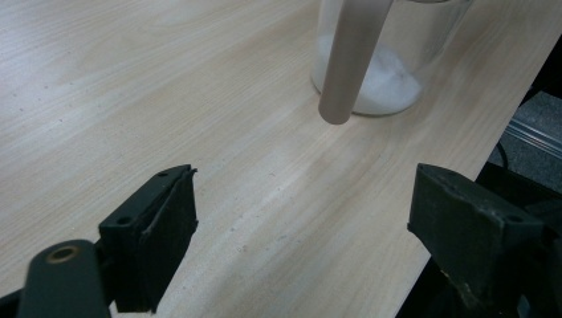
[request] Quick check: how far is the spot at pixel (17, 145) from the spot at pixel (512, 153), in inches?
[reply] 45.5 in.
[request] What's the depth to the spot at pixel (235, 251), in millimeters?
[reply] 134 mm.
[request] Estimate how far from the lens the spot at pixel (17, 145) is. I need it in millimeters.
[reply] 161 mm.
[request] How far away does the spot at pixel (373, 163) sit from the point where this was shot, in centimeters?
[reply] 16.7 cm.
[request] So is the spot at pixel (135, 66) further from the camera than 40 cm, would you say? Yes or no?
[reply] No.
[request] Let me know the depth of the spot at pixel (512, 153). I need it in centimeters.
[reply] 90.2 cm.
